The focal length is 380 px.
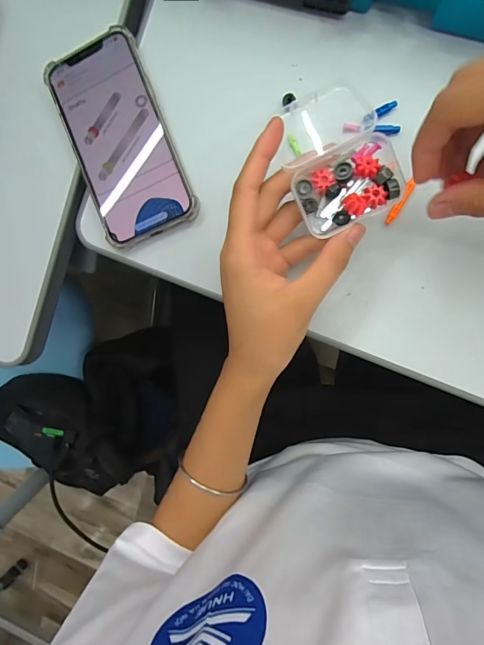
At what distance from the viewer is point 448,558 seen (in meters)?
0.23

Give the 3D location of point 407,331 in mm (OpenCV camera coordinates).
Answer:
(125, 7, 283)

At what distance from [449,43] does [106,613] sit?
461 mm

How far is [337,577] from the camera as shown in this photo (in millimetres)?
227

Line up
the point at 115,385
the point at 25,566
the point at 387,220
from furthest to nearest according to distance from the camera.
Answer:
the point at 25,566 → the point at 115,385 → the point at 387,220

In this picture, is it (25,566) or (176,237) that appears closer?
(176,237)

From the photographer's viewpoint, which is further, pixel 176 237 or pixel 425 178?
pixel 176 237

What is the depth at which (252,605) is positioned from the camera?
8.30 inches

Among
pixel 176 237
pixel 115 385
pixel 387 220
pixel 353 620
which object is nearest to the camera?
pixel 353 620

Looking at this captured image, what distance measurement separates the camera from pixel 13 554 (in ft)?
3.58

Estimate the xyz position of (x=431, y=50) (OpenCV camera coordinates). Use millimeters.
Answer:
(136, -195, 269)

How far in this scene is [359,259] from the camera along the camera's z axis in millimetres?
283

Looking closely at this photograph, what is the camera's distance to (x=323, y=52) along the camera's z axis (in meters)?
0.29

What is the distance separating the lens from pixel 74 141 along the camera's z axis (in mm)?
314

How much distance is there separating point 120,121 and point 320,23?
0.17 metres

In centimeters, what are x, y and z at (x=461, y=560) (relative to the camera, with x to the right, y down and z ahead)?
(13.7, 14.8, 23.3)

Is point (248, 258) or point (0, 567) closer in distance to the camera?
point (248, 258)

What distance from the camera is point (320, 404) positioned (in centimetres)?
49.9

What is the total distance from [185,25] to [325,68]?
0.392 feet

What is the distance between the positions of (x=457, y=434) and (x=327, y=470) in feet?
0.66

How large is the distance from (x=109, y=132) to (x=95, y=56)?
6.4 centimetres

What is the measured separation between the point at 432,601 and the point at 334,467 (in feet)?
0.50

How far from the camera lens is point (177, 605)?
234 millimetres
